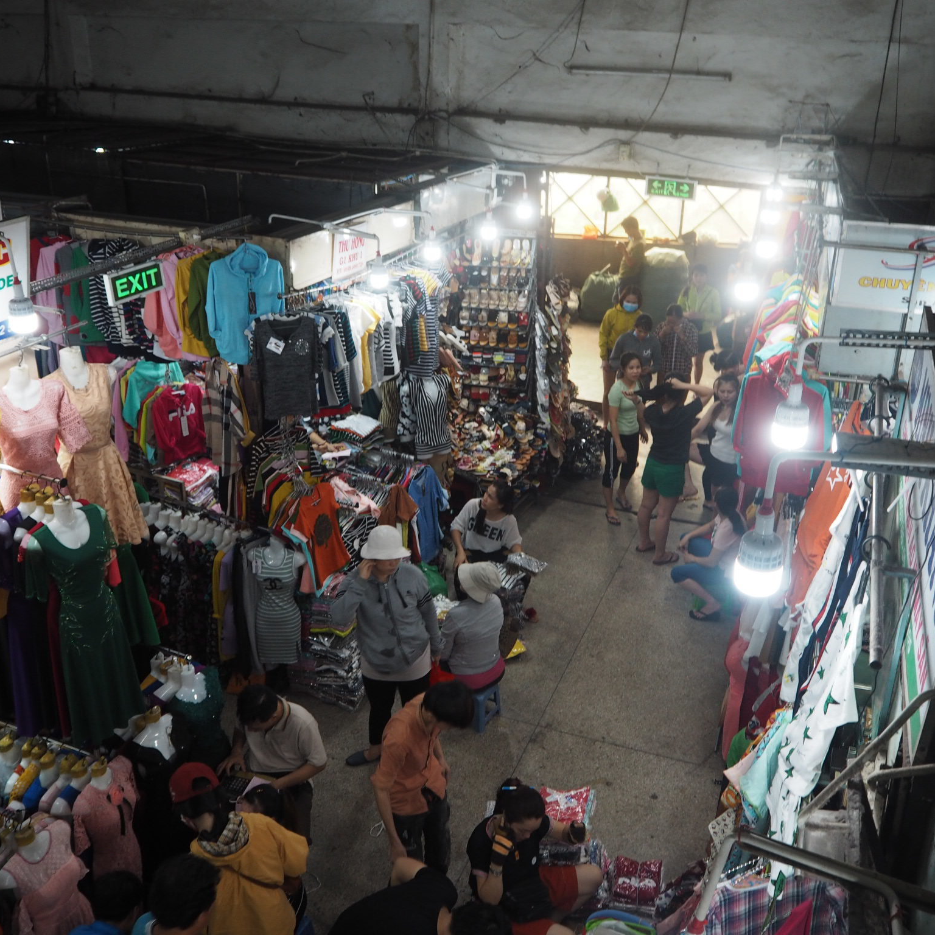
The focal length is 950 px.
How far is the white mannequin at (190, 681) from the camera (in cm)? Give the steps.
Endpoints: (190, 663), (190, 703)
Actual span ≈ 19.6 cm
Span in pixels = 703 - 663 = 40 px
Depth = focal length · actual span / span in pixels = 950 · 19.6 / 40 = 465.5 cm
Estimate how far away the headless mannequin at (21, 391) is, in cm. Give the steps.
Endpoints: (24, 365), (24, 411)
Actual span ≈ 23.4 cm
Span in pixels = 411 - 365 = 46 px
Depth = focal length · actual span / span in pixels = 950 · 23.4 / 46 = 483.3 cm
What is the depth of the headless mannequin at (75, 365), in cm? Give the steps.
Endpoints: (75, 346), (75, 388)
Actual span ≈ 23.7 cm
Span in pixels = 388 - 346 = 42 px
Depth = focal length · actual span / span in pixels = 950 · 23.7 / 42 = 536.1 cm
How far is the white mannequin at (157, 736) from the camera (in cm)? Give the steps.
Endpoints: (137, 734), (174, 754)
Actual span ≈ 19.9 cm
Span in pixels = √((174 - 137)² + (754 - 734)²) = 42 px
Depth = focal length · actual span / span in pixels = 950 · 19.9 / 42 = 450.1 cm
